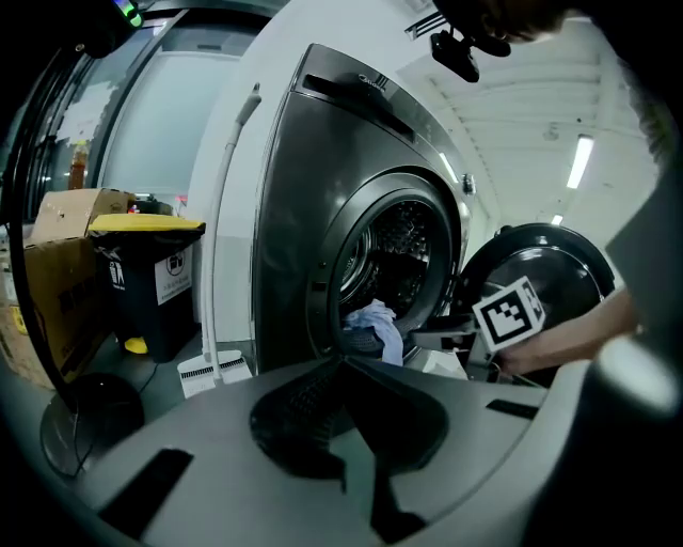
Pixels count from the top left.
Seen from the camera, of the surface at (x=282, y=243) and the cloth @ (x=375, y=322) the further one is the cloth @ (x=375, y=322).
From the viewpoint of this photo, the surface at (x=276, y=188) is 14.9 cm away.
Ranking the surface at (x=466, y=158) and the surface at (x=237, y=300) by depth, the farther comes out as the surface at (x=466, y=158).
